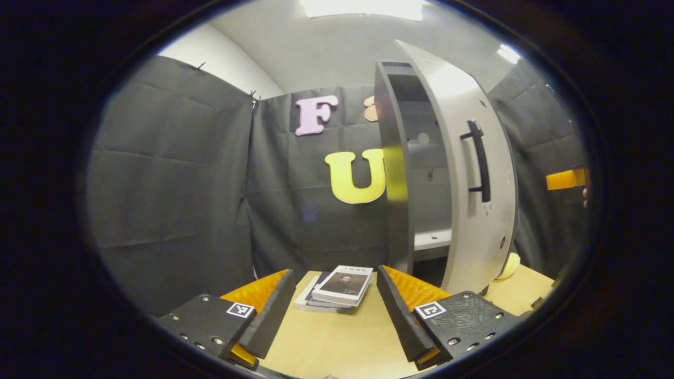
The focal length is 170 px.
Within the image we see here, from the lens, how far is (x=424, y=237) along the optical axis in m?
0.436

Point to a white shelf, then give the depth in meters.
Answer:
[432, 239], 0.399 meters

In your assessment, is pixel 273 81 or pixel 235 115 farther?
pixel 273 81

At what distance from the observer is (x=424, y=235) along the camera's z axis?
0.466m

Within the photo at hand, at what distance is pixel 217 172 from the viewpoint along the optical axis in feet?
2.533

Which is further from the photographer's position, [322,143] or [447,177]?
[322,143]

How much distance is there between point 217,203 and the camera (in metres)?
0.746

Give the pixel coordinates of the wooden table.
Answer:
[337, 342]

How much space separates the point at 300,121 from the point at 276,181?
492 mm

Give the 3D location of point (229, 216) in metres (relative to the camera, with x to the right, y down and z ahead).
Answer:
(-0.599, 0.168, 0.811)

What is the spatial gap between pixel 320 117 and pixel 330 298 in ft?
3.806

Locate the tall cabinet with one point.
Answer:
(394, 173)

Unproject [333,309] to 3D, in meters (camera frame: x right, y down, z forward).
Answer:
(-0.006, 0.502, 0.474)

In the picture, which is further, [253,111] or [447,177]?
[253,111]

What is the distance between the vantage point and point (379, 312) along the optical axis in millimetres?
463

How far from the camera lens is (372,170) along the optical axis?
924 millimetres

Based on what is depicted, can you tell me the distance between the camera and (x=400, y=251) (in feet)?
1.531

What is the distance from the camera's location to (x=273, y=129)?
1.054 metres

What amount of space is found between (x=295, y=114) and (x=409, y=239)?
114.0 centimetres

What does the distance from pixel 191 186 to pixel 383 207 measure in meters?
1.022
